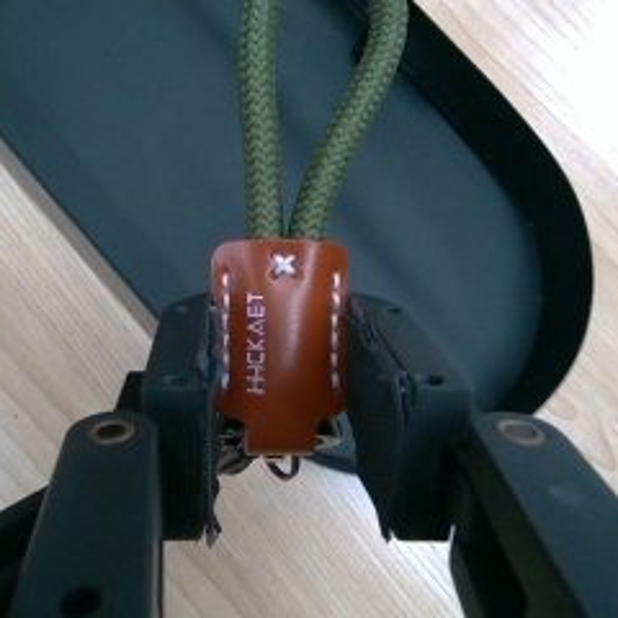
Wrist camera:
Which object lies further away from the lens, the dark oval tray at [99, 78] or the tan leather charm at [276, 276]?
dark oval tray
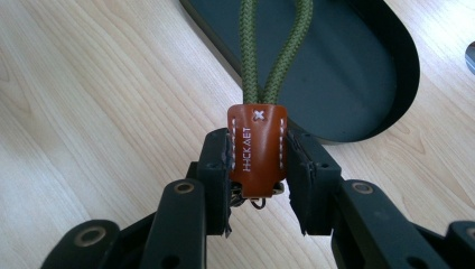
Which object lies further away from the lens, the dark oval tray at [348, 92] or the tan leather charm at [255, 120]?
dark oval tray
